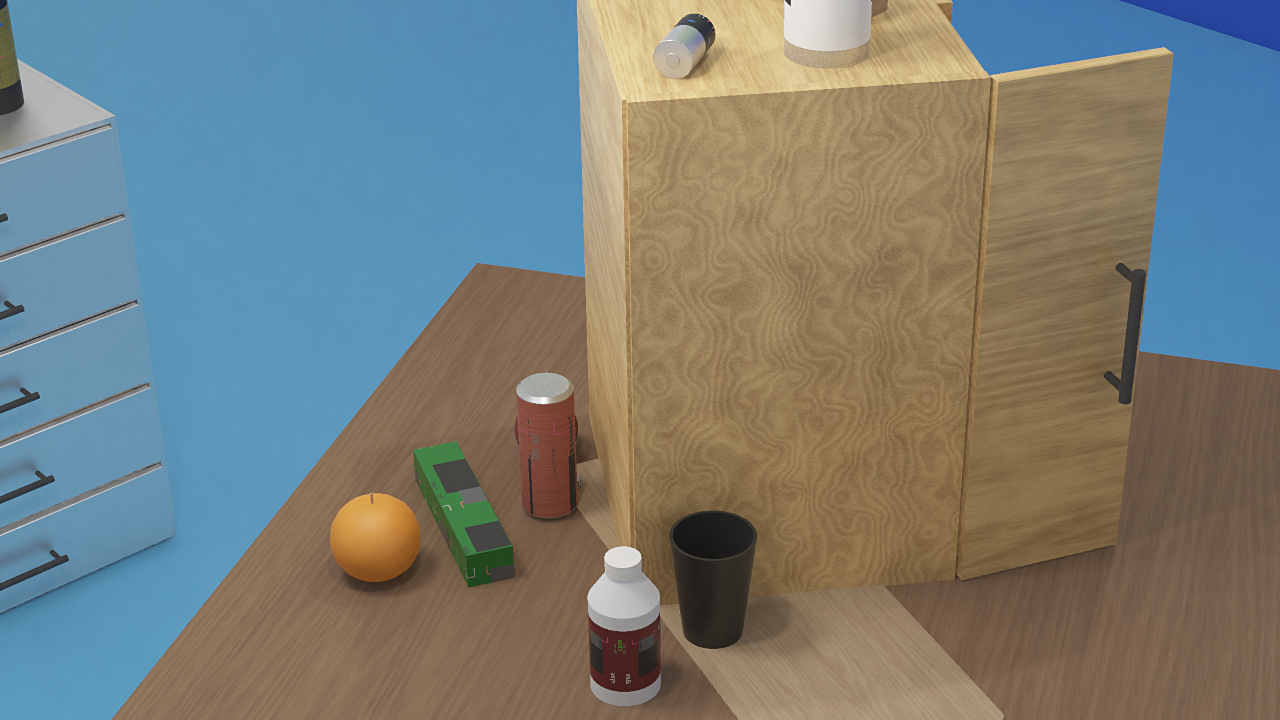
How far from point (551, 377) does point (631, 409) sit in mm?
197

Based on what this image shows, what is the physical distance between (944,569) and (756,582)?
0.563ft

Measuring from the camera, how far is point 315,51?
209.74 inches

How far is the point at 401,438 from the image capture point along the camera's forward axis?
85.60 inches

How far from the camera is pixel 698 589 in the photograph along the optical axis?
72.10 inches

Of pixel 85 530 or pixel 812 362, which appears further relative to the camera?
pixel 85 530

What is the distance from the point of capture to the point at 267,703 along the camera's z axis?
1.82 meters

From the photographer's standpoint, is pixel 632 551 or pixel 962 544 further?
pixel 962 544

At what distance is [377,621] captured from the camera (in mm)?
1912

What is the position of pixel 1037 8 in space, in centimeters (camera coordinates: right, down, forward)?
(101.0, -89.3, 551.0)

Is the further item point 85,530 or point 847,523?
point 85,530

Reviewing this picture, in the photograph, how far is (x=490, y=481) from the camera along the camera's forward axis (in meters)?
2.10

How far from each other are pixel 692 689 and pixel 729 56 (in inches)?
20.78

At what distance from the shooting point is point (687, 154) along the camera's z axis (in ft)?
5.60

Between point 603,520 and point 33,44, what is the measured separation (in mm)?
3780

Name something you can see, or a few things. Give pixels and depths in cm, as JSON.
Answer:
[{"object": "battery", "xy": [684, 46], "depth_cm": 170.1}, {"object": "box", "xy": [463, 514], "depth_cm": 199.1}]

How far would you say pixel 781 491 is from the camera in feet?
6.17

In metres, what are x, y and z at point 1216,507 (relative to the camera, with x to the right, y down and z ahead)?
(0.544, 0.139, 2.048)
